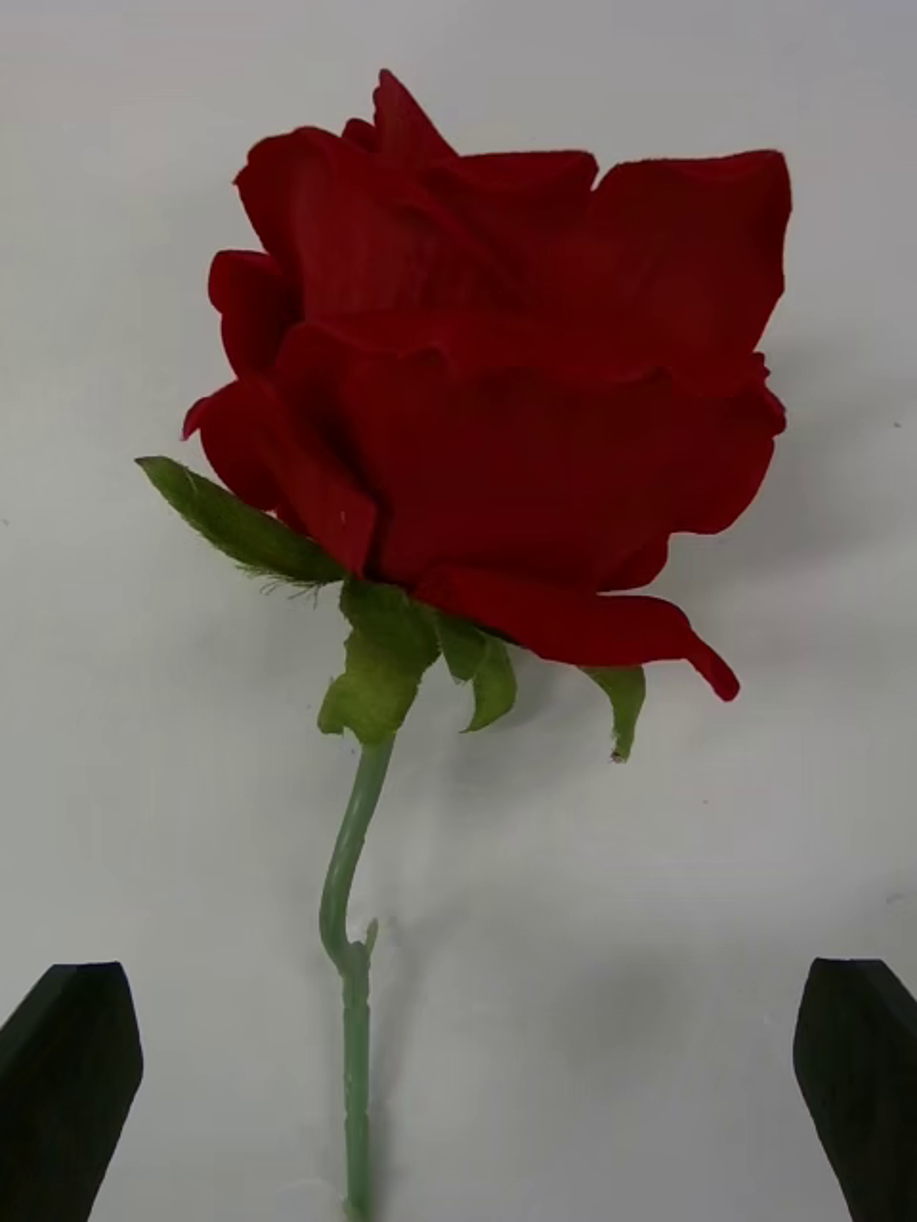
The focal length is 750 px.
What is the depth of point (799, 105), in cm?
12.9
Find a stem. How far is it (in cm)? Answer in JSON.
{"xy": [352, 961], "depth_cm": 15.8}
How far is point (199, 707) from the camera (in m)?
0.160
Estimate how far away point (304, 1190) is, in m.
0.167
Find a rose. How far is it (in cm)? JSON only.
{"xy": [516, 396], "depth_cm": 7.4}
